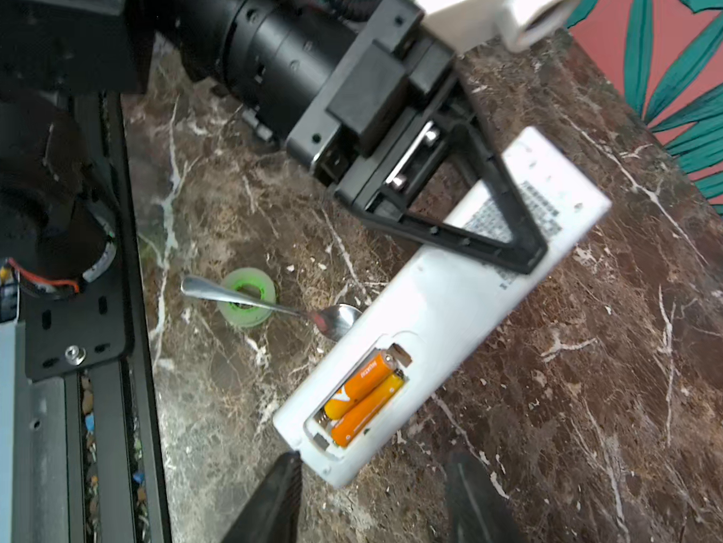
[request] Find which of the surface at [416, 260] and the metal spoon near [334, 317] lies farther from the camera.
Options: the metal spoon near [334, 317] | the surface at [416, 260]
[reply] the metal spoon near [334, 317]
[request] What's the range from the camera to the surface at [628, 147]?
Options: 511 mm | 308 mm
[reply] 511 mm
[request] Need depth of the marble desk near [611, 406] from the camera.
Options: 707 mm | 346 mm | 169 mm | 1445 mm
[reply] 346 mm
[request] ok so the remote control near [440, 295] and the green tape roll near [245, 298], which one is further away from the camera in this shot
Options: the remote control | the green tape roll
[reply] the green tape roll
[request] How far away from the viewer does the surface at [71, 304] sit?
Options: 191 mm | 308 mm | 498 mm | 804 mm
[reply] 308 mm
